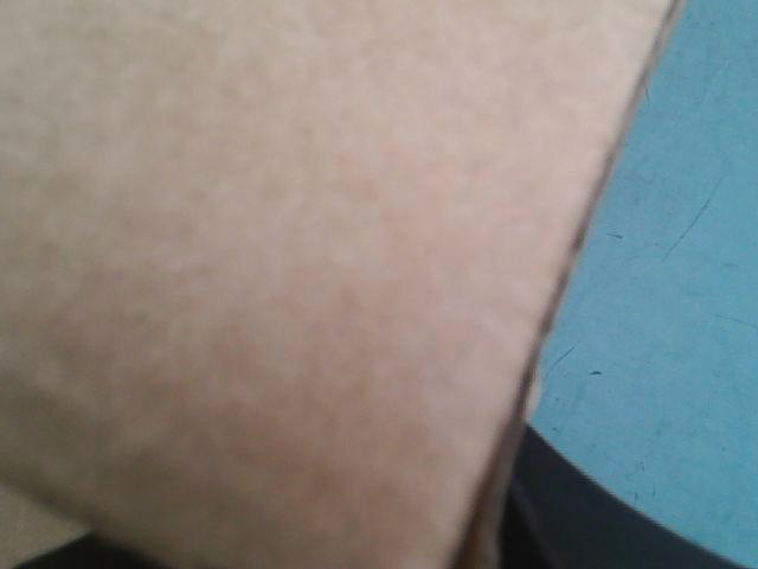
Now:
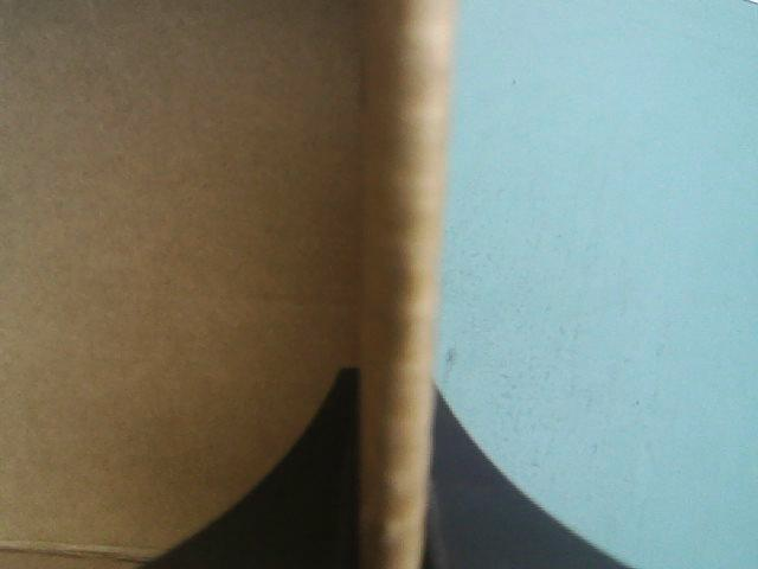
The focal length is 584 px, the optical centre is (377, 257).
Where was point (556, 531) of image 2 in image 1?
on the gripper
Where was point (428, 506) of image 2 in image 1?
on the gripper
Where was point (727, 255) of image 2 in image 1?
out of view
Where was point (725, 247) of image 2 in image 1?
out of view
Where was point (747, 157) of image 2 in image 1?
out of view
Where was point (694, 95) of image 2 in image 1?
out of view
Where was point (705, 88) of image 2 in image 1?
out of view
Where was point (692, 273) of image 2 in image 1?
out of view
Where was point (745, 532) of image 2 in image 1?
out of view
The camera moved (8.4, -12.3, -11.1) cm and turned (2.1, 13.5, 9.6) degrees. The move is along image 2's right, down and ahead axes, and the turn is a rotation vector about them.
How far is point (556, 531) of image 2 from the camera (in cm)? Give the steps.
In image 1: it moves with the camera, so can't triangulate
Estimated depth ≈ 6.8 cm
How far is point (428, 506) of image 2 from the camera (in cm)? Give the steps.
In image 1: it moves with the camera, so can't triangulate
Estimated depth ≈ 7.3 cm
